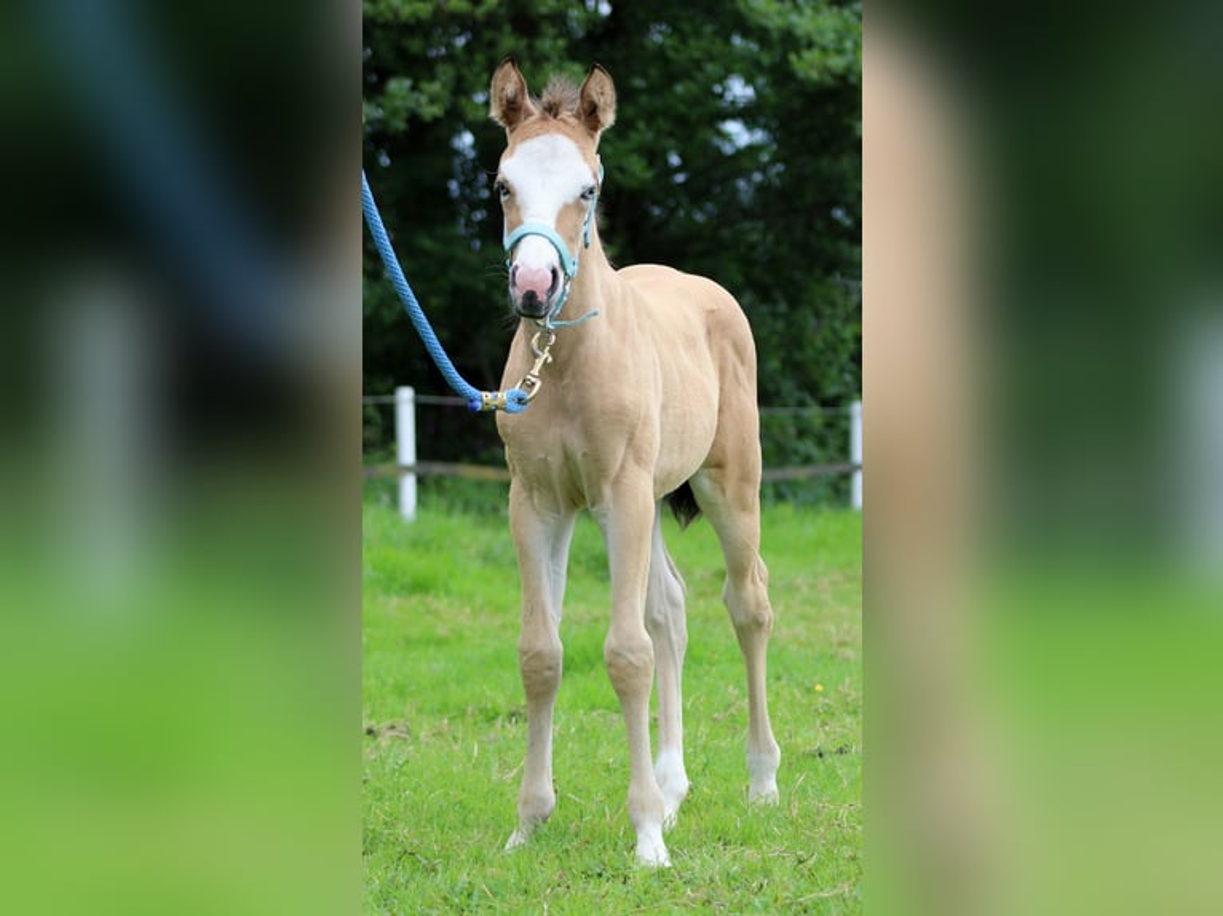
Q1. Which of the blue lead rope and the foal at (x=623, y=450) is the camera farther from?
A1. The foal.

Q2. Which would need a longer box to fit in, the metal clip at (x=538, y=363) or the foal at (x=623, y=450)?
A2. The foal.

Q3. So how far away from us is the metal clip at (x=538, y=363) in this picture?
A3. About 2.64 meters.

